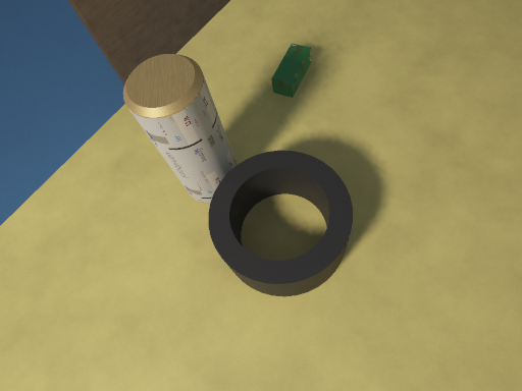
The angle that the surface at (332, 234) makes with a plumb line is 90°.
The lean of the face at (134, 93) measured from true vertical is 89°.
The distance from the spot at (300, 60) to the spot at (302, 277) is 23.2 cm.
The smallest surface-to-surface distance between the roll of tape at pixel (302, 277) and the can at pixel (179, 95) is 0.6 cm.
